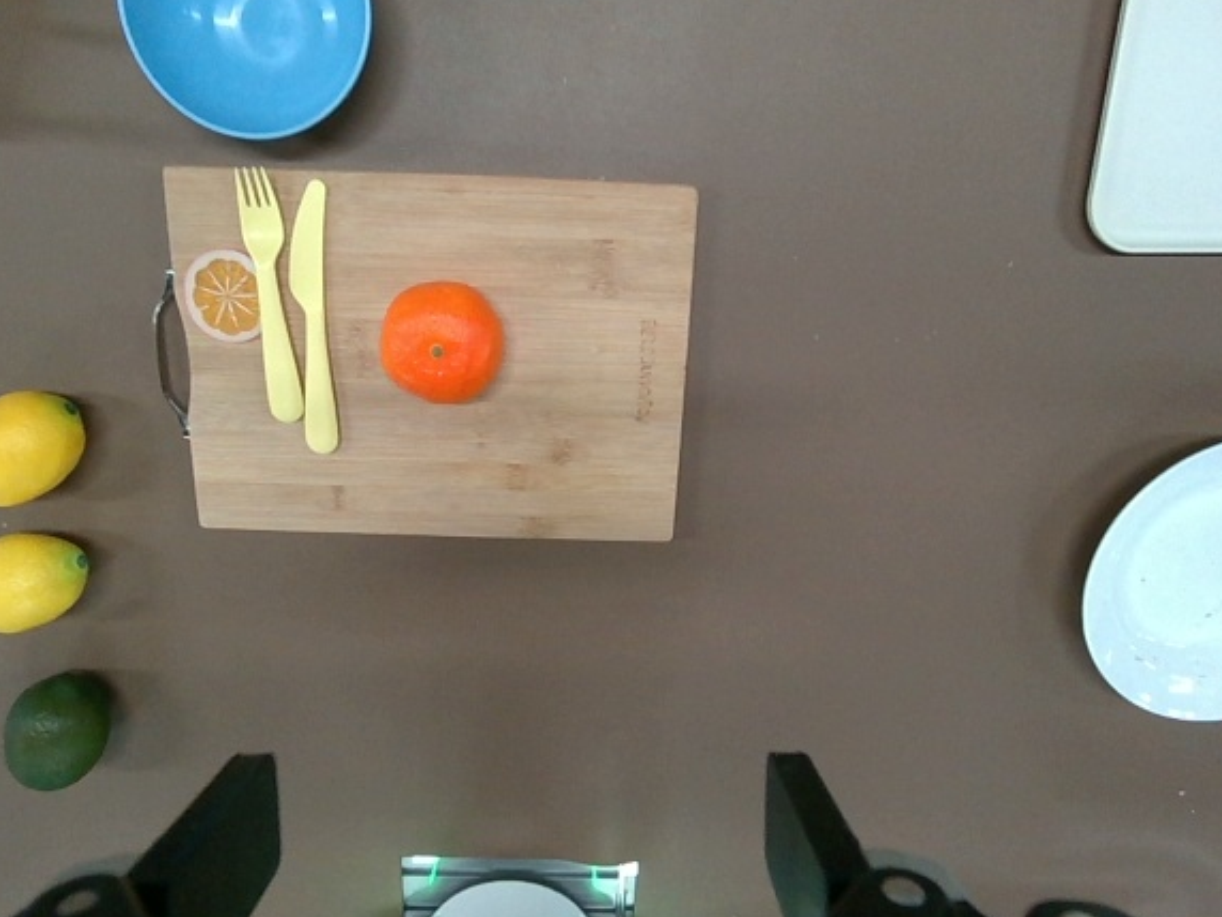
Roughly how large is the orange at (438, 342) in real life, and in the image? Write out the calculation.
Real size ≈ 7.2 cm
Edges: (381, 342), (503, 342)
Apparent size = 503 - 381 = 122 px
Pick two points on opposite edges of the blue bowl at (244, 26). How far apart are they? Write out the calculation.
Real size ≈ 13.0 cm
Edges: (127, 37), (368, 37)
Apparent size = 368 - 127 = 241 px
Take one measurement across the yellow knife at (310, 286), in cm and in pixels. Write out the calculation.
Real size ≈ 16.5 cm
Edges: (305, 193), (319, 452)
Apparent size = √((319 - 305)² + (452 - 193)²) = 259 px
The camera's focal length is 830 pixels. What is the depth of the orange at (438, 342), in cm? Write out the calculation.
Distance from the camera = focal length × real size / apparent size = 830 × 7.2 / 122 = 49.0 cm
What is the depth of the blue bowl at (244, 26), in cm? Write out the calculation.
Distance from the camera = focal length × real size / apparent size = 830 × 13.0 / 241 = 44.8 cm
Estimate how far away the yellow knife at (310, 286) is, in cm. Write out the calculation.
Distance from the camera = focal length × real size / apparent size = 830 × 16.5 / 259 = 52.9 cm
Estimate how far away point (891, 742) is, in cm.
64.9
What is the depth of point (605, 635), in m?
0.616
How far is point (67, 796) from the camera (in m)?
0.648
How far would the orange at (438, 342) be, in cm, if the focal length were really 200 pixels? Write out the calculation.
Distance from the camera = focal length × real size / apparent size = 200 × 7.2 / 122 = 11.8 cm
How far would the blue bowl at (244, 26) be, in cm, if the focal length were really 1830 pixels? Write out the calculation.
Distance from the camera = focal length × real size / apparent size = 1830 × 13.0 / 241 = 98.7 cm
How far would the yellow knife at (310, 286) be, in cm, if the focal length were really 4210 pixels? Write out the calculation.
Distance from the camera = focal length × real size / apparent size = 4210 × 16.5 / 259 = 268.2 cm
